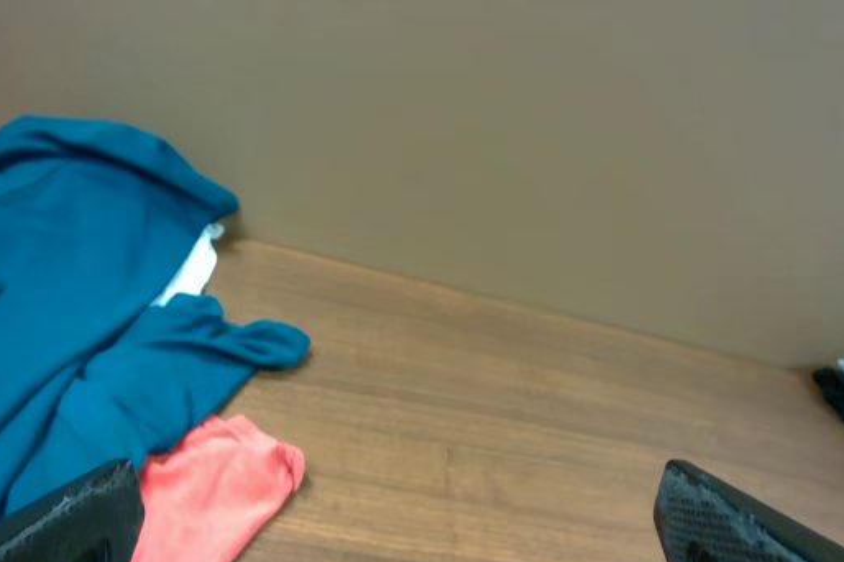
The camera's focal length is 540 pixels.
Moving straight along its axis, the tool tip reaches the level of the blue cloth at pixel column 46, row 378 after 17.2 centimetres.
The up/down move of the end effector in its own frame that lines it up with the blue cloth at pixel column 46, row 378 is 9.7 centimetres down.
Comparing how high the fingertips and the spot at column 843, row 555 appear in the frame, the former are higher.
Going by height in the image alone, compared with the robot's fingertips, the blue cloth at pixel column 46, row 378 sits higher.
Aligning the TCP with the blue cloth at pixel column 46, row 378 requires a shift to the left.
